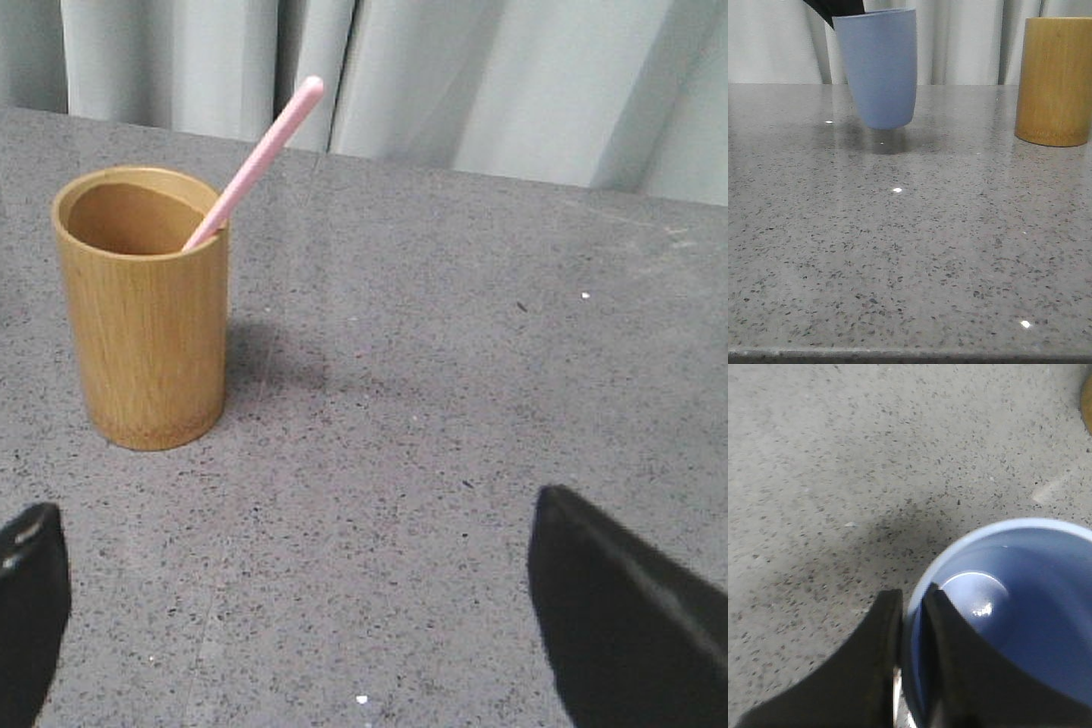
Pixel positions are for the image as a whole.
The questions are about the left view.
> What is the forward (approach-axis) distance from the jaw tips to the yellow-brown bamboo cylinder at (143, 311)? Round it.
22 centimeters or so.
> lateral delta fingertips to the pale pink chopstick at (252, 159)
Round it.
About 2 centimeters left, I think.
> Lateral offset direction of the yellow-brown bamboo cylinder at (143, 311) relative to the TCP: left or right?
I'd say left.
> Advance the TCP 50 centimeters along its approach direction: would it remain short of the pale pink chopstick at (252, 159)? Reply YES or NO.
NO
